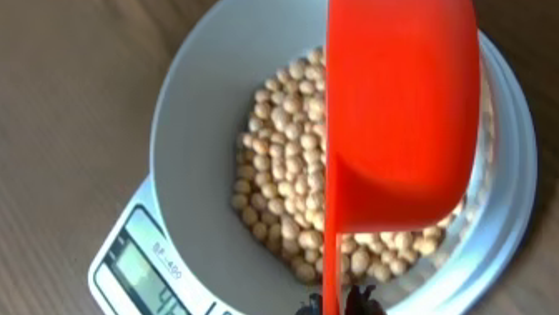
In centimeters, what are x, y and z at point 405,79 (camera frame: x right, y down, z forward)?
(2.1, -1.3, 8.8)

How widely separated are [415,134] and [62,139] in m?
0.300

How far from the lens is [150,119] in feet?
1.023

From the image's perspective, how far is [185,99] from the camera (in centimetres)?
20.2

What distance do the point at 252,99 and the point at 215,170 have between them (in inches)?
1.30

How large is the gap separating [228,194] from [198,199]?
0.014 m

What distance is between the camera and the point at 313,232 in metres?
0.196

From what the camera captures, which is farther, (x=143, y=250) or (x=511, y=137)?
(x=143, y=250)

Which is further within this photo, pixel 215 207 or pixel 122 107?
pixel 122 107

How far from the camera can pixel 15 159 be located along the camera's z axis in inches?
14.22

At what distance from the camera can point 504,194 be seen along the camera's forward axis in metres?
0.180

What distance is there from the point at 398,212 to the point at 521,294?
0.480 ft

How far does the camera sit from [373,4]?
0.092 meters

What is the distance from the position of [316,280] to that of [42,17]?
0.908 feet

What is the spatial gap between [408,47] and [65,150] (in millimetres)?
295

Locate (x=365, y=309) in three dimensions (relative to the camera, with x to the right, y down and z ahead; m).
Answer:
(0.014, 0.025, 0.087)

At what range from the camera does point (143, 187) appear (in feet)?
0.911

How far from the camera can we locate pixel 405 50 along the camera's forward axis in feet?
0.290

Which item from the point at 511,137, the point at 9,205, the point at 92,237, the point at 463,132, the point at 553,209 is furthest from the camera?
the point at 9,205

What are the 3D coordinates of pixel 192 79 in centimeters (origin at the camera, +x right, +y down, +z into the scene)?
(-3.2, -2.9, 20.1)

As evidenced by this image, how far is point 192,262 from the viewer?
18.4 centimetres

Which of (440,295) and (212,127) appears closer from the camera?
(440,295)

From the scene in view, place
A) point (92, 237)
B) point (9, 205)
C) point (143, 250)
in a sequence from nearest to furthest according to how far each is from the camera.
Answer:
point (143, 250) < point (92, 237) < point (9, 205)
